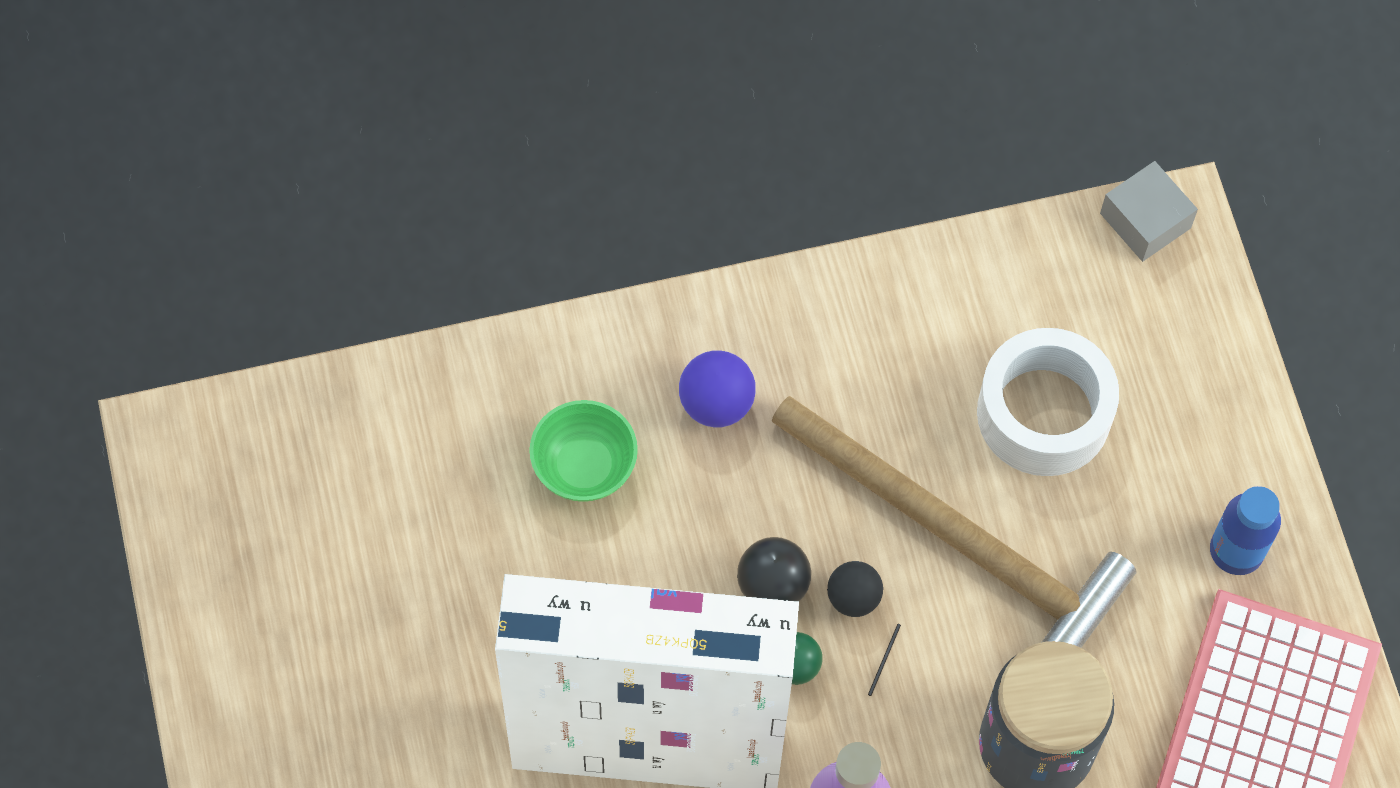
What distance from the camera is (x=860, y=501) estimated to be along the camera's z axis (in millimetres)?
2410

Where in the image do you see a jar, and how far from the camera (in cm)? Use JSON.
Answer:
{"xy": [1046, 717], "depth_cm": 221.3}

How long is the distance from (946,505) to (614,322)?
307 millimetres

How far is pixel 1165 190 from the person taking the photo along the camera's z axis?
8.145ft

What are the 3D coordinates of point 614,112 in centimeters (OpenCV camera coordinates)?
(-9.8, -32.2, 353.3)

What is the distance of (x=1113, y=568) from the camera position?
7.753ft

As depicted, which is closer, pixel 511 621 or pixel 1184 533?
pixel 511 621

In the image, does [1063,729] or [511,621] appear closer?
[511,621]

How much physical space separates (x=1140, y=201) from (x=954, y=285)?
0.163 meters

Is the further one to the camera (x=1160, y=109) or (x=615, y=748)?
(x=1160, y=109)

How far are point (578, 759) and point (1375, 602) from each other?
4.314 feet

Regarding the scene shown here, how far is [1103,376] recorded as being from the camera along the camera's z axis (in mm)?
2403

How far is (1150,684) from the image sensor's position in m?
2.355

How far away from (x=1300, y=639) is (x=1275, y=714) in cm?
6.3

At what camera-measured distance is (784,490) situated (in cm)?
241.3

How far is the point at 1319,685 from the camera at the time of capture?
92.07 inches

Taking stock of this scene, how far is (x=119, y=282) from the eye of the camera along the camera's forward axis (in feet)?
11.283

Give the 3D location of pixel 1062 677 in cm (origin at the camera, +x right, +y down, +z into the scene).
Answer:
(26.1, 20.4, 222.5)

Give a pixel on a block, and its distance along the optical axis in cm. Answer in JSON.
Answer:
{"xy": [1148, 211], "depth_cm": 247.5}
